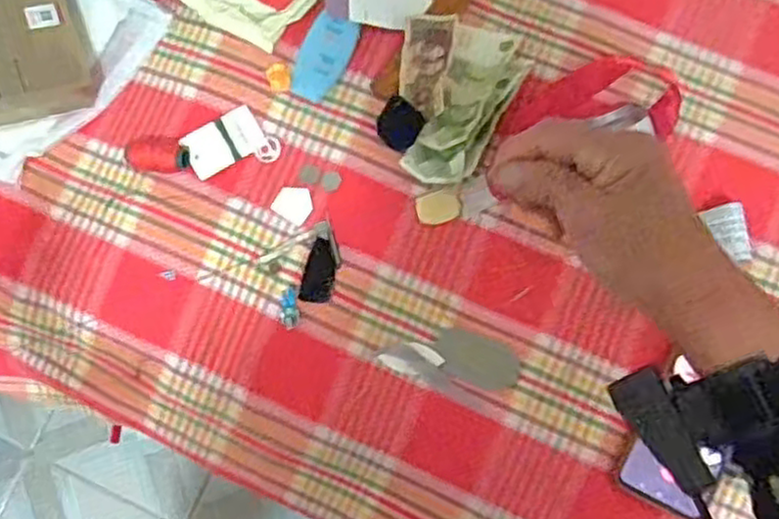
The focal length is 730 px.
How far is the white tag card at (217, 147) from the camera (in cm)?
66.0
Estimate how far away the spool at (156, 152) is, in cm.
64.4
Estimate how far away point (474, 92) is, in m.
0.64
